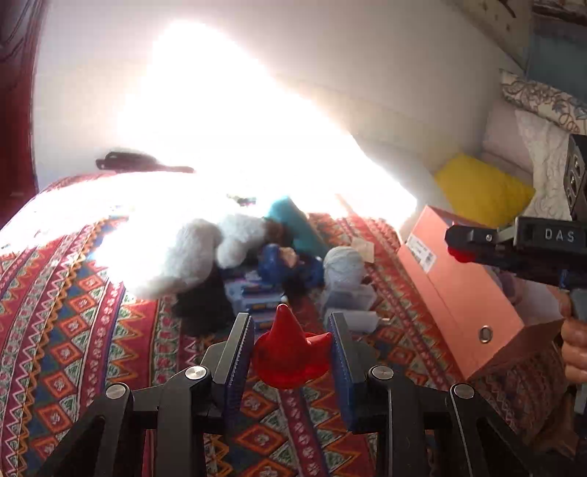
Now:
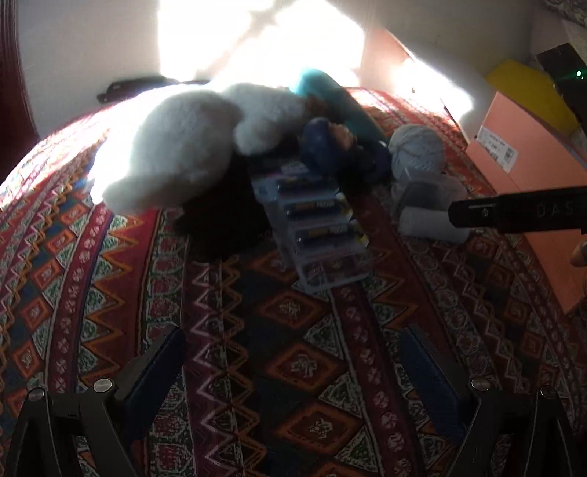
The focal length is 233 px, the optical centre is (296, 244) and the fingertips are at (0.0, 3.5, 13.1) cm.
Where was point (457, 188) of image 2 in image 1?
[370, 294]
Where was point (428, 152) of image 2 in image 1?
[349, 269]
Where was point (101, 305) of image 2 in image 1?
[121, 356]
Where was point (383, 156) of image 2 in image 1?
[319, 269]
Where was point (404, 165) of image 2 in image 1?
[331, 278]
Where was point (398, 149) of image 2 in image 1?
[328, 267]
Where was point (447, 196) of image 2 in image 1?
[361, 300]
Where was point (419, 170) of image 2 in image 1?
[341, 282]
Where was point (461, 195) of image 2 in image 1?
[372, 300]
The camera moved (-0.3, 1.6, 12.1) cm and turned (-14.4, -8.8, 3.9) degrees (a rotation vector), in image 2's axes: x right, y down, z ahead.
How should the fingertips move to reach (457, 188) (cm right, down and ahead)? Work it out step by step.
Same point in image 1: (370, 294)
Lens distortion: too large to triangulate
Depth by eye ≈ 17.4 cm
Right of the camera ≈ 14.9 cm
Down from the camera ≈ -5.2 cm
Offset = (right, down, depth) − fingertips = (14.9, -5.2, 17.4) − (0.0, 3.5, 13.1) = (14.9, -8.7, 4.3) cm
Is that point where the fingertips would close? no
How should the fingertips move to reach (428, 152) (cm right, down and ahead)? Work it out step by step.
Same point in image 1: (349, 269)
Lens distortion: too large to triangulate
Depth by eye ≈ 17.9 cm
Right of the camera ≈ 12.2 cm
Down from the camera ≈ -8.5 cm
Offset = (right, down, depth) − fingertips = (12.2, -8.5, 17.9) − (0.0, 3.5, 13.1) = (12.2, -12.0, 4.8) cm
Is that point where the fingertips would close? no
